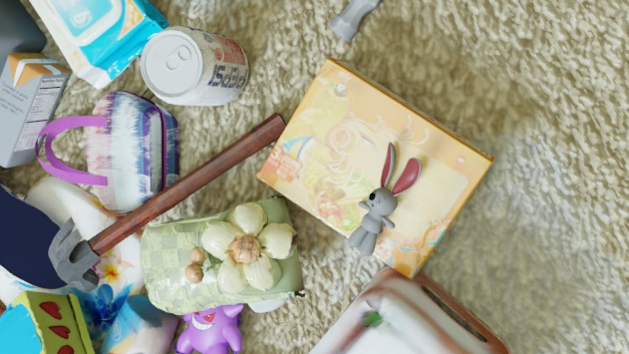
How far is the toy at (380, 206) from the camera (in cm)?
89.4
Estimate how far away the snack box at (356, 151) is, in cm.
94.7
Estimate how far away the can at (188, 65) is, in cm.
96.0
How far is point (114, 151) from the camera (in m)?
1.021
